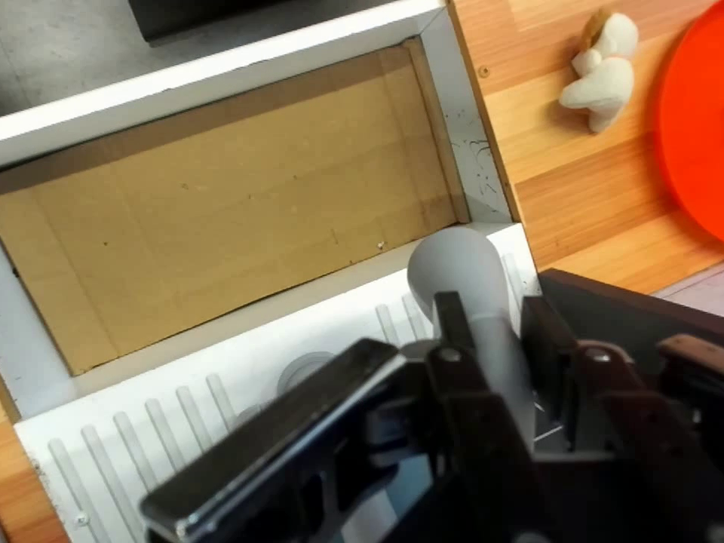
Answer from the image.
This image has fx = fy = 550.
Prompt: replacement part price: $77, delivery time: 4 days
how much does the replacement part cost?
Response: $77

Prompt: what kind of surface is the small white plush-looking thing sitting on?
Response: a wooden surface with light brown planks

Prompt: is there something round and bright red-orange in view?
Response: yes, part of one shows at the right edge.

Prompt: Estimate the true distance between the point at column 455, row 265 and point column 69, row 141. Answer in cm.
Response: 33 cm.

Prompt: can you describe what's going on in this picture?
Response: a dark gripper reaches in from the bottom, with a smooth grey rounded object between its fingers. below it is a white ridged surface next to a shallow white-framed tray lined with brown cardboard. off to the right, a small pale figure-like item and part of a red-orange round thing sit on a wooden surface.

